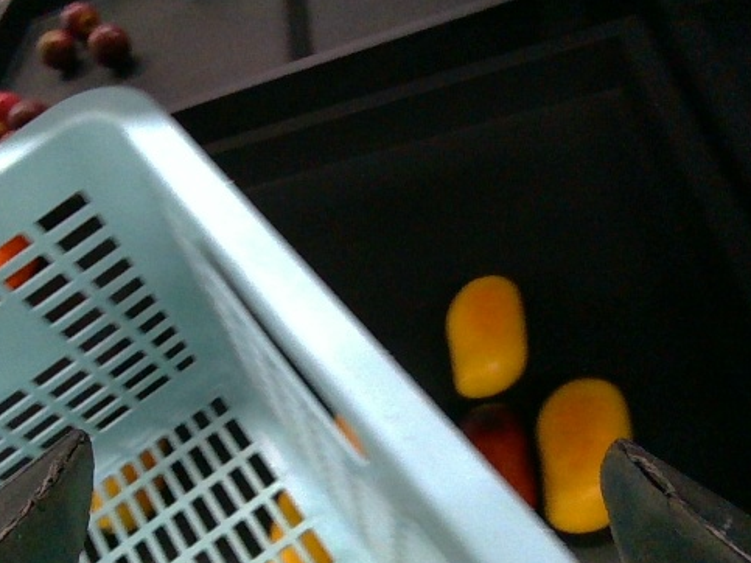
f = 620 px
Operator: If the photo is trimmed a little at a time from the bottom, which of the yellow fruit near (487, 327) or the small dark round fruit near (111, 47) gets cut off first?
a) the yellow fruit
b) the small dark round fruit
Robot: a
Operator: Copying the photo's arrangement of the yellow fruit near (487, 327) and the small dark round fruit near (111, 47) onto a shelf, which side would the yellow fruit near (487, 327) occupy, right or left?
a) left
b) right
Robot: b
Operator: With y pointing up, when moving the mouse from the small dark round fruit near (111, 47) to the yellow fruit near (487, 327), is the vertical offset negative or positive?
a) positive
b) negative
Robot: b
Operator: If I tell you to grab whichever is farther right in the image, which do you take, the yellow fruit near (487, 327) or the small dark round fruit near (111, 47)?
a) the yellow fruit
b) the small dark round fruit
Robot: a
